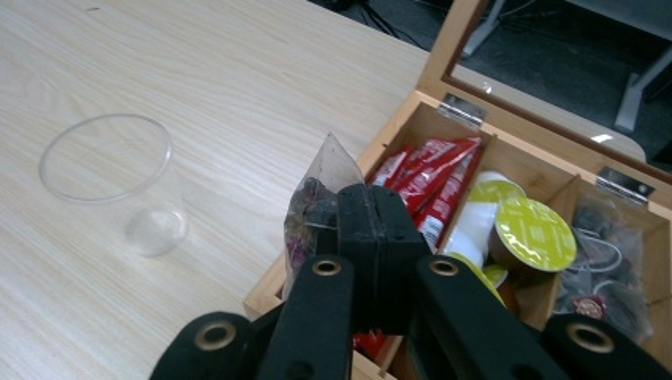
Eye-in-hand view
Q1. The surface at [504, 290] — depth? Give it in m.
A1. The surface at [504, 290] has a depth from the camera of 0.224 meters.

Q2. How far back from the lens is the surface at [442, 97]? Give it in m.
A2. Seen from the camera, the surface at [442, 97] lies at a depth of 0.301 meters.

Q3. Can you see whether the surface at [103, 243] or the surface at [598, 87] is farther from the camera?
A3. Out of the surface at [103, 243] and the surface at [598, 87], the one further from the camera is the surface at [598, 87].

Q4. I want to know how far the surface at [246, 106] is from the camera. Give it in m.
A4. The distance from the camera to the surface at [246, 106] is 0.375 meters.

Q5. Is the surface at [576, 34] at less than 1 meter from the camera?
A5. No

